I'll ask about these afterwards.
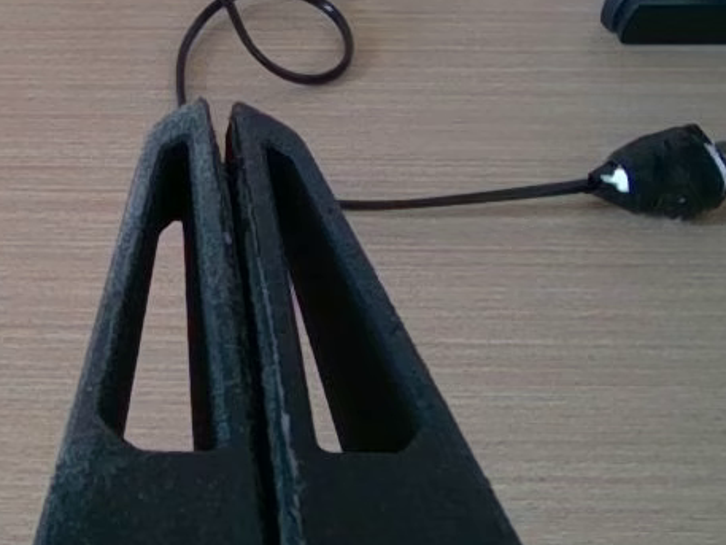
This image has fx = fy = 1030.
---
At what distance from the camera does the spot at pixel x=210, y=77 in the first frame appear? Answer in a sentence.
The camera's distance to the spot at pixel x=210, y=77 in the first frame comes out to 414 millimeters.
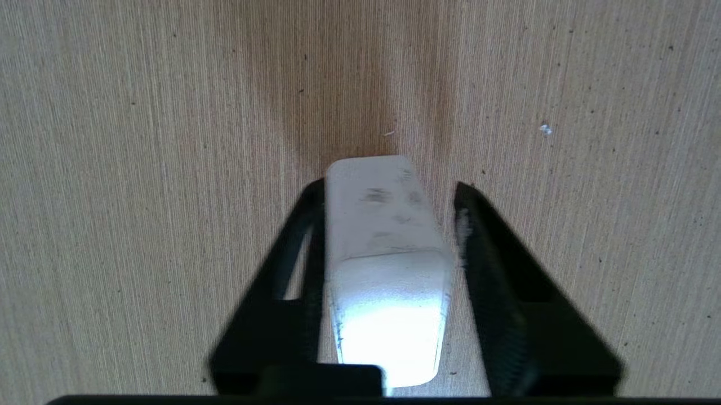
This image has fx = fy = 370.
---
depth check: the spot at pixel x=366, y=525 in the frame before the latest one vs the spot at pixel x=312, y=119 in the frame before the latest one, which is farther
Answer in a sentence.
Between the spot at pixel x=366, y=525 in the frame before the latest one and the spot at pixel x=312, y=119 in the frame before the latest one, the more distant from the lens is the spot at pixel x=312, y=119 in the frame before the latest one.
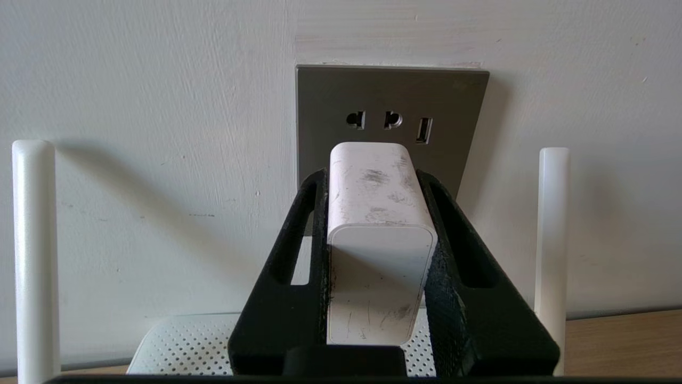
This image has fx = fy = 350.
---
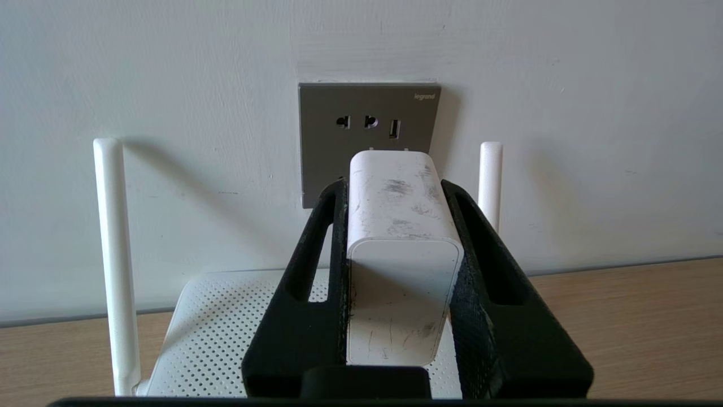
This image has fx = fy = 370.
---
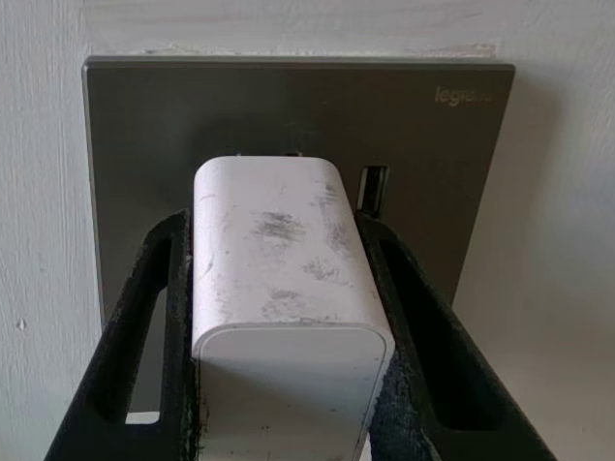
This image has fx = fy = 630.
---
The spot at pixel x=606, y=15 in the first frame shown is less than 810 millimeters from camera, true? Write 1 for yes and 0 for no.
1
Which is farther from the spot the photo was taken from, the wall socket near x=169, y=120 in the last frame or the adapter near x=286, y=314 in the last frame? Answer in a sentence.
Out of the wall socket near x=169, y=120 in the last frame and the adapter near x=286, y=314 in the last frame, the one further from the camera is the wall socket.
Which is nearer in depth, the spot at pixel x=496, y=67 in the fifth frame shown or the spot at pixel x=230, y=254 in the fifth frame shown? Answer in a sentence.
The spot at pixel x=496, y=67 in the fifth frame shown and the spot at pixel x=230, y=254 in the fifth frame shown differ in depth, and the closer of them is the spot at pixel x=230, y=254 in the fifth frame shown.
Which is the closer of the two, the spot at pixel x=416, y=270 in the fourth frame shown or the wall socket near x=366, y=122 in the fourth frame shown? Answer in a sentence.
In the comparison between the spot at pixel x=416, y=270 in the fourth frame shown and the wall socket near x=366, y=122 in the fourth frame shown, the closer to the camera is the spot at pixel x=416, y=270 in the fourth frame shown.
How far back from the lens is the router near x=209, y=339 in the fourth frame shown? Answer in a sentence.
The distance between the lens and the router near x=209, y=339 in the fourth frame shown is 260 millimeters.
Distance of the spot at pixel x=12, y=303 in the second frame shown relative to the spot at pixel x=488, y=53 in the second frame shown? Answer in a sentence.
Taking depth into account, the spot at pixel x=488, y=53 in the second frame shown and the spot at pixel x=12, y=303 in the second frame shown are 195 millimeters apart.
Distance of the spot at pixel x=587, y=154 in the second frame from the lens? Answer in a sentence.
The spot at pixel x=587, y=154 in the second frame sits 133 millimeters from the camera.
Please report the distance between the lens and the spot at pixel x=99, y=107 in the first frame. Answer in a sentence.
Seen from the camera, the spot at pixel x=99, y=107 in the first frame lies at a depth of 395 millimeters.
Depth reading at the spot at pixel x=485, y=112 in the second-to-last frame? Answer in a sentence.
The camera's distance to the spot at pixel x=485, y=112 in the second-to-last frame comes out to 242 millimeters.
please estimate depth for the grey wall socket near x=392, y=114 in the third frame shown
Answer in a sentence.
The distance between the lens and the grey wall socket near x=392, y=114 in the third frame shown is 156 millimeters.
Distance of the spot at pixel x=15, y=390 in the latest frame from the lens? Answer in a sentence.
The spot at pixel x=15, y=390 in the latest frame sits 153 millimeters from the camera.
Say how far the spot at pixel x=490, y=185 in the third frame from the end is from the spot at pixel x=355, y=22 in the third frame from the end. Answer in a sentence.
In the real scene, the spot at pixel x=490, y=185 in the third frame from the end and the spot at pixel x=355, y=22 in the third frame from the end are separated by 112 millimeters, point to point.
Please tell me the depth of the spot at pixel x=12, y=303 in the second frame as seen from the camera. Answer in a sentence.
The photo places the spot at pixel x=12, y=303 in the second frame at a depth of 136 millimeters.
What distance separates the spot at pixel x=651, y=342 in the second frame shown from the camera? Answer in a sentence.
The range from the camera to the spot at pixel x=651, y=342 in the second frame shown is 160 millimeters.
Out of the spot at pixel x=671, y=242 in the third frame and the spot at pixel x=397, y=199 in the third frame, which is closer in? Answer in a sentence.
Between the spot at pixel x=671, y=242 in the third frame and the spot at pixel x=397, y=199 in the third frame, the one that comes first in depth is the spot at pixel x=397, y=199 in the third frame.
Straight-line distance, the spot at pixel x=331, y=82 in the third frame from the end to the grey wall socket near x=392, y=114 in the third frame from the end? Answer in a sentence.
Going straight from the spot at pixel x=331, y=82 in the third frame from the end to the grey wall socket near x=392, y=114 in the third frame from the end covers 31 millimeters.
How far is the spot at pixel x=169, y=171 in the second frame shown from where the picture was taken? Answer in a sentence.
The spot at pixel x=169, y=171 in the second frame shown is at a depth of 125 millimeters.
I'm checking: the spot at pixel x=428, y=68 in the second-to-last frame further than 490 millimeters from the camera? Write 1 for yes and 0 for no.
0
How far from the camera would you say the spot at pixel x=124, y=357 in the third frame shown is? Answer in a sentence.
Measured from the camera, the spot at pixel x=124, y=357 in the third frame shown is 230 millimeters away.
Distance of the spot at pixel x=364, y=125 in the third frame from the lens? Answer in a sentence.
The z-distance from the camera to the spot at pixel x=364, y=125 in the third frame is 157 millimeters.
